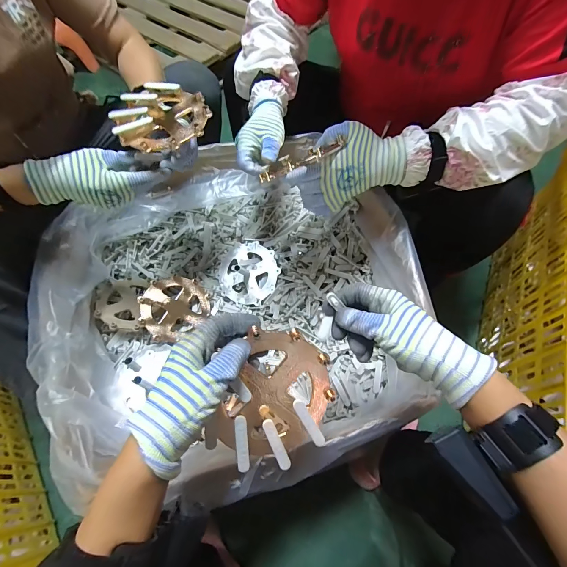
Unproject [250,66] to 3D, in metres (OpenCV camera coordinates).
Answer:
(-0.059, -0.386, 0.536)

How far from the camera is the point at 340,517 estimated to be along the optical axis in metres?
0.62

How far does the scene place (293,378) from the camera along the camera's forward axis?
0.30 meters

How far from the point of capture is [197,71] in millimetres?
620

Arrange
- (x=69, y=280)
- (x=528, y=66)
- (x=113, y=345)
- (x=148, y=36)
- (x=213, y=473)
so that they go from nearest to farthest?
(x=213, y=473)
(x=528, y=66)
(x=69, y=280)
(x=113, y=345)
(x=148, y=36)

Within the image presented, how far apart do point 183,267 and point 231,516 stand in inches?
20.70

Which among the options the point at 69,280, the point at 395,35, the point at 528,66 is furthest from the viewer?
the point at 69,280

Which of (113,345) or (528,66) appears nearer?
(528,66)

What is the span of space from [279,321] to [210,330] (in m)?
0.34

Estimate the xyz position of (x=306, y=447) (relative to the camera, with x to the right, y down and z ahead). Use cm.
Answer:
(2.8, 19.8, 36.3)

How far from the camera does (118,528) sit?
0.21 metres

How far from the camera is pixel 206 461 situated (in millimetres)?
359

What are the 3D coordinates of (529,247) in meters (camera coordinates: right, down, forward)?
(0.544, -0.079, 0.668)

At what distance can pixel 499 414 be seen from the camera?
252mm

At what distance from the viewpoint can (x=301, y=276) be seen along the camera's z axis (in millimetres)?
607

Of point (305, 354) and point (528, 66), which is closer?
point (305, 354)

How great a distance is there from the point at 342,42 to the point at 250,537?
941mm

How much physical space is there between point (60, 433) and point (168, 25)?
1807 mm

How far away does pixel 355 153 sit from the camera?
15.91 inches

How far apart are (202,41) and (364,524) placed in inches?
71.88

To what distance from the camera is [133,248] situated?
68.9 centimetres

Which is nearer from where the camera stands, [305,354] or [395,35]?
[305,354]

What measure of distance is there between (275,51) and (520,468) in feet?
2.16
